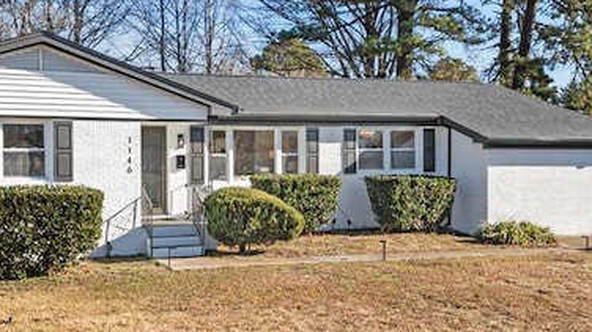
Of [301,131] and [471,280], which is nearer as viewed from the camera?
[471,280]

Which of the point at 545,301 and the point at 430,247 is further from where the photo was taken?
the point at 430,247

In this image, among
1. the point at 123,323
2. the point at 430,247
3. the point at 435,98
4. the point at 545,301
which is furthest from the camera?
the point at 435,98

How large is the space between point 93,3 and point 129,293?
21337mm

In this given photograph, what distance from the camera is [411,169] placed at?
54.1 feet

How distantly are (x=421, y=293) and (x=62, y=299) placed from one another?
16.9 feet

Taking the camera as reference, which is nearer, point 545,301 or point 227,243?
point 545,301

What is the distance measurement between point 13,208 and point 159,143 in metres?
4.82

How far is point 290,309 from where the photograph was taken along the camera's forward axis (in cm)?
820

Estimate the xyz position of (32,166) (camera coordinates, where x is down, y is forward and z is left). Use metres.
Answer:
(0.00, 11.55, 5.03)

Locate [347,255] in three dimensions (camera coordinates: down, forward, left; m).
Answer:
(1.79, 12.47, -1.00)

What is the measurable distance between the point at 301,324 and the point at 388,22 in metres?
23.1

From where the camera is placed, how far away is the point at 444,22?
87.2 feet

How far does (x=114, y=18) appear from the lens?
90.3ft

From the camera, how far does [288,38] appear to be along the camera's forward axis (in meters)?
28.2

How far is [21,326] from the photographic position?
710cm

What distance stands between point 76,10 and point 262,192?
18.0m

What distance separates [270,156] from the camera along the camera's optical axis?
15.3 meters

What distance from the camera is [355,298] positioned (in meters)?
8.90

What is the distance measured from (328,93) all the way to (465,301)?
31.0 ft

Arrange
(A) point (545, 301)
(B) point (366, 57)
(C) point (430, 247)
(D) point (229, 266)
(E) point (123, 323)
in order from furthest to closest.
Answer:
(B) point (366, 57) → (C) point (430, 247) → (D) point (229, 266) → (A) point (545, 301) → (E) point (123, 323)

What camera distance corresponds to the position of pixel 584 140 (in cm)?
1598

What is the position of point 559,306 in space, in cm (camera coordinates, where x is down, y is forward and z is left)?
(191, 877, -359)
